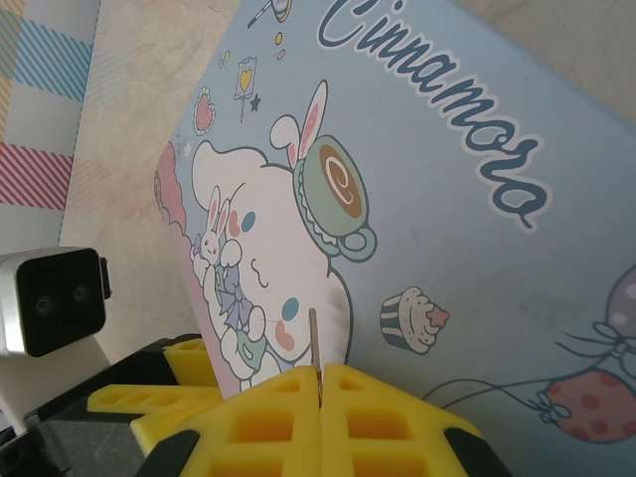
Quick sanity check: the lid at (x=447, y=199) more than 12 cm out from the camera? No
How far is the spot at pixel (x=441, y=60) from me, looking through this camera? 9.9 cm
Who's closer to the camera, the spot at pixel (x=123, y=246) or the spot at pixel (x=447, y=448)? The spot at pixel (x=447, y=448)
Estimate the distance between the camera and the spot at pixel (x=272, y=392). 7.7 cm
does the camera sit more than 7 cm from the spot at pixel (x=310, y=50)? Yes
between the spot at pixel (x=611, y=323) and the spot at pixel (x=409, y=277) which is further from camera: The spot at pixel (x=409, y=277)
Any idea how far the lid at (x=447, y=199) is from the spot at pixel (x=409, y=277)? 2.1 cm
